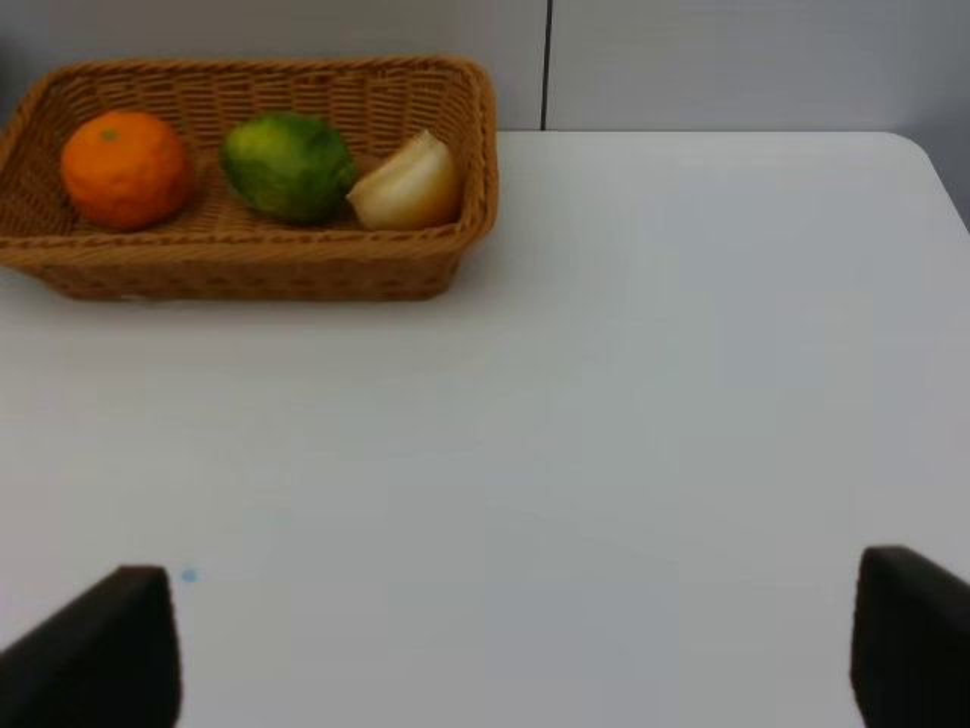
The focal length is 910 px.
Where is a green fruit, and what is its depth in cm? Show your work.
Pixel: (288, 163)
Edge pixels: (229, 135), (345, 193)
Size in pixels = √((345 - 229)² + (193 - 135)²) = 130 px
Physical size ≈ 7.5 cm
Depth = focal length · physical size / size in pixels = 910 · 7.5 / 130 = 52.5 cm
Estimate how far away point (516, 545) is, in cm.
42.9
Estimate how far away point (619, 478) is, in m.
0.456
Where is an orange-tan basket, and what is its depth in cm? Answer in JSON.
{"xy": [220, 251], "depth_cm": 48.1}
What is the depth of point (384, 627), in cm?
40.0
